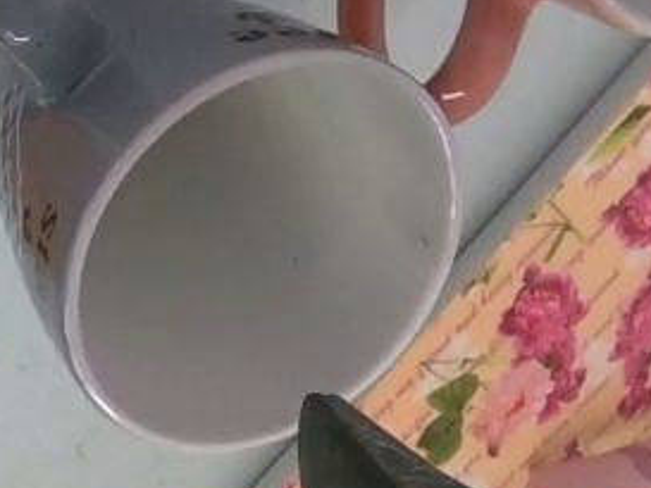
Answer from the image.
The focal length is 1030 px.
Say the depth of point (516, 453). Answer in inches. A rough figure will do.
15 in

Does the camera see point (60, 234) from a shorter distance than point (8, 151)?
yes

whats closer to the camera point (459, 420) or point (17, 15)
point (17, 15)

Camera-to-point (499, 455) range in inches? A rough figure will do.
14 in

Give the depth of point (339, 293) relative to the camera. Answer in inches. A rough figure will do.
7 in

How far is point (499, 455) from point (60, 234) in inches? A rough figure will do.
10 in

